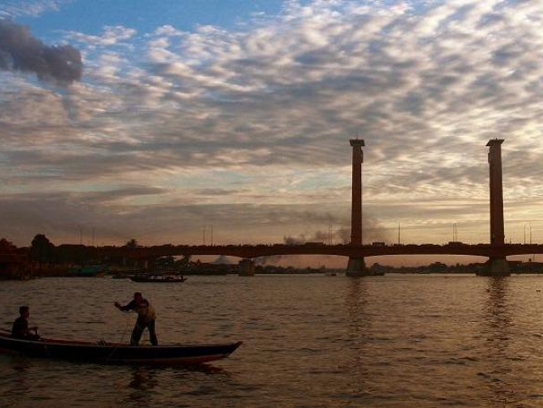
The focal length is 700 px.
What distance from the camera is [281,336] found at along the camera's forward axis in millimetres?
38602

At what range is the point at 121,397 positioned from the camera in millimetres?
22096

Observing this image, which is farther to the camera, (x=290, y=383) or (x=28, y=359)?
(x=28, y=359)

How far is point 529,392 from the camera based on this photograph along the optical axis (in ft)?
76.7

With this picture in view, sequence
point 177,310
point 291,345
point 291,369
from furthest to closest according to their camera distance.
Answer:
point 177,310 → point 291,345 → point 291,369

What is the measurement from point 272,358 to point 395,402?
364 inches

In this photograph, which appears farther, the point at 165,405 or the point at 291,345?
the point at 291,345

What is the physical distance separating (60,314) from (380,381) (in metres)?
35.8

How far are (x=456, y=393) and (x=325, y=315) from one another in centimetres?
3183

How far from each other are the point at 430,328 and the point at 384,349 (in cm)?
1134

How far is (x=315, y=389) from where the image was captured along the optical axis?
76.7 ft

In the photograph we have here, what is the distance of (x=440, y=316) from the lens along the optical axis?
54.1 metres

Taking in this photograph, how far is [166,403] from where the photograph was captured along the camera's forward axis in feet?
69.9

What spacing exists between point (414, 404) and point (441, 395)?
1641 mm

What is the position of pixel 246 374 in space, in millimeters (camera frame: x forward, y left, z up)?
(26255, 929, -6330)

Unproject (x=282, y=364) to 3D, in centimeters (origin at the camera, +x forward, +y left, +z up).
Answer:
(2852, -46, -647)

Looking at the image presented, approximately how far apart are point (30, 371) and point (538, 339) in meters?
27.1

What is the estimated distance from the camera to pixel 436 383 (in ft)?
80.6

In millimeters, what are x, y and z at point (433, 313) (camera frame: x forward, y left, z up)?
(58176, -13370, -8987)

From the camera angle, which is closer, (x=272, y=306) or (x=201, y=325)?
(x=201, y=325)

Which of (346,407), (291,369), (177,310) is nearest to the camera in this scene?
(346,407)

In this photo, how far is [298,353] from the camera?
3180 centimetres

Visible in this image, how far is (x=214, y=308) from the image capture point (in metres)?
62.7
